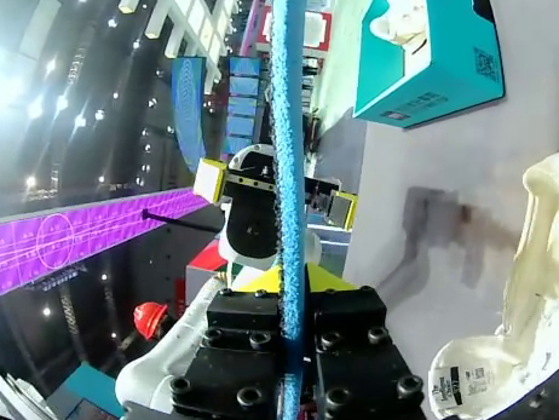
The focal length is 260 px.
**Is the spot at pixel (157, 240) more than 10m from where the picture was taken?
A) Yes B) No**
B

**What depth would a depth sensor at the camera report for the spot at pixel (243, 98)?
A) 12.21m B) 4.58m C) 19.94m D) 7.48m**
D

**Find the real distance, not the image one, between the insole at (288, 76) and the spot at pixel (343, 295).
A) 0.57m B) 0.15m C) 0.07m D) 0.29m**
C

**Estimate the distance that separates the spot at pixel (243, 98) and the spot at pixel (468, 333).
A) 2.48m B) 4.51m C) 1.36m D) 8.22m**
D

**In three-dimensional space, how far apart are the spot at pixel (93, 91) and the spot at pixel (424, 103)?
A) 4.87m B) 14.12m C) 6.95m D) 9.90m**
C

